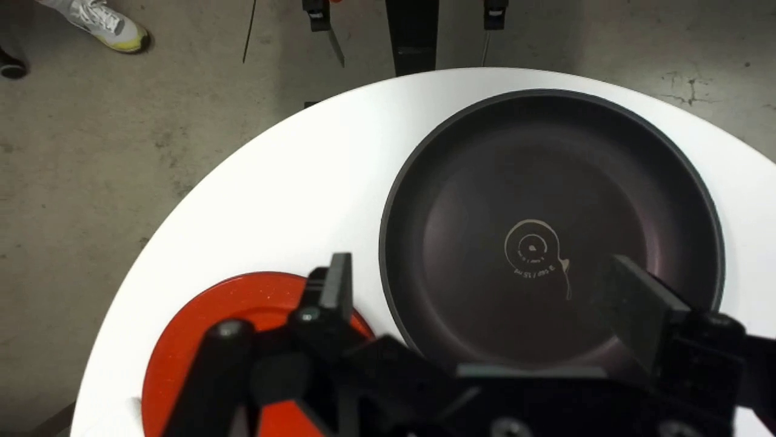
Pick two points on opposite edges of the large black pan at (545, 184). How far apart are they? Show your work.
Real size ≈ 30.6 cm
Edge pixels: (381, 223), (721, 241)
Size in the image = √((721 - 381)² + (241 - 223)²) = 340 px
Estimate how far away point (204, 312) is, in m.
0.473
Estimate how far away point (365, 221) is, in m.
0.494
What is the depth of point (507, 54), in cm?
125.1
